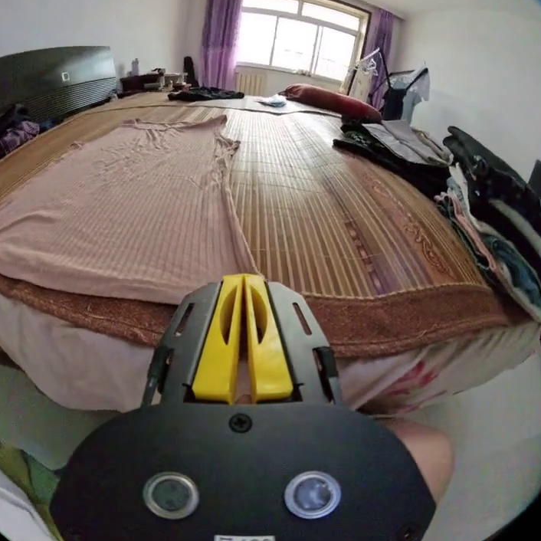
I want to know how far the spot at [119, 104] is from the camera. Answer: 35.4 inches.
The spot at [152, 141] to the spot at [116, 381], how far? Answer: 23.3 inches.
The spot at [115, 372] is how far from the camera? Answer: 6.0 inches.
